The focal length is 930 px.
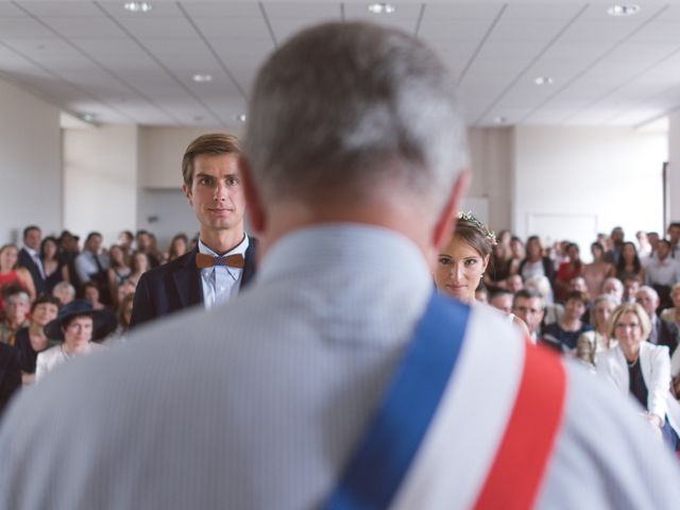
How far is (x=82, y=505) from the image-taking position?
2.35 ft

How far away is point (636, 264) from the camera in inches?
441

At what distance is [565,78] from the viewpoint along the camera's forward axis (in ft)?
39.5

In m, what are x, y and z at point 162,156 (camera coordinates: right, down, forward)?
(-3.41, -1.88, 17.75)

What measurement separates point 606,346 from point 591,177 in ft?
36.4

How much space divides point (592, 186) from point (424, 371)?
16969 mm

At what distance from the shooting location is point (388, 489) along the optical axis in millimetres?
710

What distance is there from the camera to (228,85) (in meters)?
12.7

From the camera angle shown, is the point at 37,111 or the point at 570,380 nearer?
the point at 570,380

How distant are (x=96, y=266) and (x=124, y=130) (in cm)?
603

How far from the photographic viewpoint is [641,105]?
14391 mm

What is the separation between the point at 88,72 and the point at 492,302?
6967 millimetres

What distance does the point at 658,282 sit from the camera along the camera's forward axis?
36.5 feet

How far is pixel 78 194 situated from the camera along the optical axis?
17109 millimetres

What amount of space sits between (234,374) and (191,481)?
9 centimetres

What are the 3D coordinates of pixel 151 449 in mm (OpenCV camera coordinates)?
(-144, 149, 707)

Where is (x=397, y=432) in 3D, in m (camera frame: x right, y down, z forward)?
(0.04, 0.14, 0.71)

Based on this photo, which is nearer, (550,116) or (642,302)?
(642,302)

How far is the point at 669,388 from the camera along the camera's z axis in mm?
6008

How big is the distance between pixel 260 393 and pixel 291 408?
26 mm

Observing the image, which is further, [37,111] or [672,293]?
[37,111]

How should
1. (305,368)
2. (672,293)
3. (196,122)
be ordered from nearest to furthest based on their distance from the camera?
(305,368)
(672,293)
(196,122)

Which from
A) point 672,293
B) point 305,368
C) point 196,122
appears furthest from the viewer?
point 196,122
